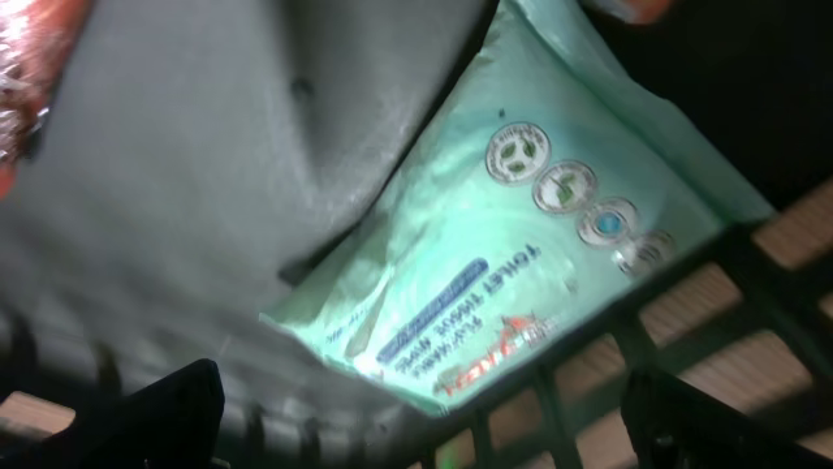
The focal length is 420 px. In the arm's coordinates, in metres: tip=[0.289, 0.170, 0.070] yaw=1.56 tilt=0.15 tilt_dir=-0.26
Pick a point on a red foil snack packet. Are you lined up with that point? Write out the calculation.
Red foil snack packet: pixel (42, 24)
Going straight down, the gripper lands at: (420, 298)
Offset right in the image ~ -0.086 m
Offset up in the image ~ 0.066 m
Image right, in the arm's axes = (cos(yaw), sin(yaw)) = (cos(1.56), sin(1.56)) = (0.011, 1.000)
Image up, in the arm's axes = (-sin(yaw), cos(yaw)) = (-1.000, 0.011)
Move = offset right * image right + offset up * image up = -0.086 * (0.011, 1.000) + 0.066 * (-1.000, 0.011) = (-0.067, -0.085) m
Goal = tip + move = (0.289, 0.170) + (-0.067, -0.085) = (0.222, 0.085) m
Length of the move = sqrt((-0.067)**2 + (-0.085)**2) = 0.108 m
Lined up (within 0.02 m)? 0.108 >= 0.02, so no
